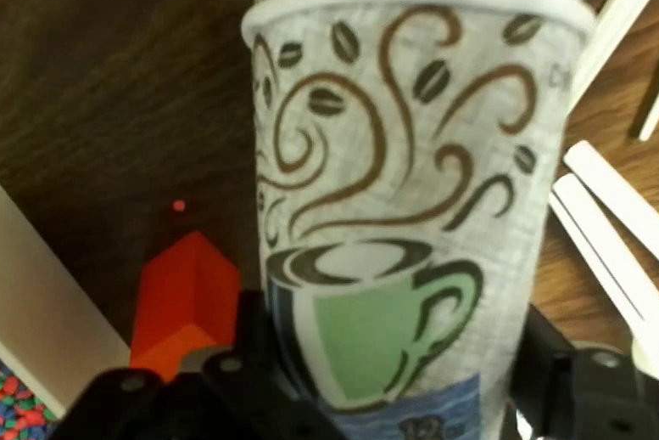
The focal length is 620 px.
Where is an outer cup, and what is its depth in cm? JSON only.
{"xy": [412, 71], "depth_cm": 11.1}
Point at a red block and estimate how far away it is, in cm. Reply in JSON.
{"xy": [190, 279], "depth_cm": 21.7}
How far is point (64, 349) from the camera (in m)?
0.220
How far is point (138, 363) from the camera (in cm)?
19.9
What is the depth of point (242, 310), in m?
0.151
